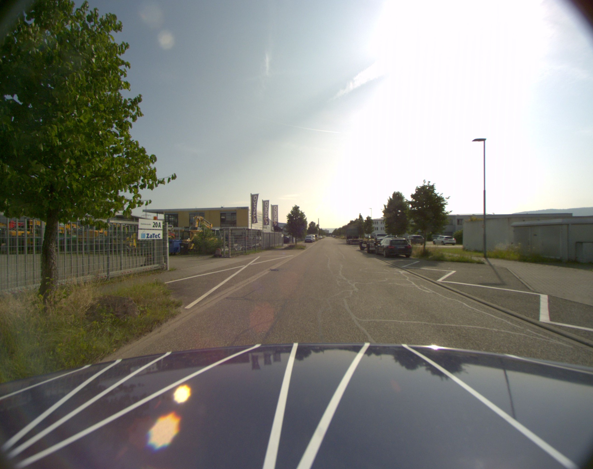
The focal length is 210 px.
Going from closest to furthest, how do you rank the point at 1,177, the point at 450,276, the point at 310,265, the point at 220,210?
the point at 1,177 → the point at 450,276 → the point at 310,265 → the point at 220,210

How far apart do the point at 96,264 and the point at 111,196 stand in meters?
4.63

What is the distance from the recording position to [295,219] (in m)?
28.4

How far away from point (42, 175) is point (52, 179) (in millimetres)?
400

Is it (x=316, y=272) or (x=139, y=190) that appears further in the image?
(x=316, y=272)

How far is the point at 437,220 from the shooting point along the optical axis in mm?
14976

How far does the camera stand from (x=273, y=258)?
54.3ft

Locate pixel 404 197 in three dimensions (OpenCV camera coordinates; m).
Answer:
(11.34, -3.88, 22.30)

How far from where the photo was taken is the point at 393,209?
21659mm

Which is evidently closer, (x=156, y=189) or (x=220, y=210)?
(x=156, y=189)

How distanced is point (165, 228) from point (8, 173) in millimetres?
6594

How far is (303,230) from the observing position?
27.8m

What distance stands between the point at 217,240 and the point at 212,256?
14.2 feet

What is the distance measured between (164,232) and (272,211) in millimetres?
21040

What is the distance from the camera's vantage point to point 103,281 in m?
6.73

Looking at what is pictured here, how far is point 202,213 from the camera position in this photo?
47.1 m

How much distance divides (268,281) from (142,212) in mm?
5283

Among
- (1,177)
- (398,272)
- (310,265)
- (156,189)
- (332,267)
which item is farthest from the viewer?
(310,265)

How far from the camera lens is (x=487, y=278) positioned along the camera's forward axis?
27.7 feet

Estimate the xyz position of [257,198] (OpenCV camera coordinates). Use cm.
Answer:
(-399, -365, 2151)

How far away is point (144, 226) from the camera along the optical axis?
791 cm

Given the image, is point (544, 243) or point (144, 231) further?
point (544, 243)

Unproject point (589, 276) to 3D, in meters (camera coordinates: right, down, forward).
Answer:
(11.61, 1.66, 8.38)
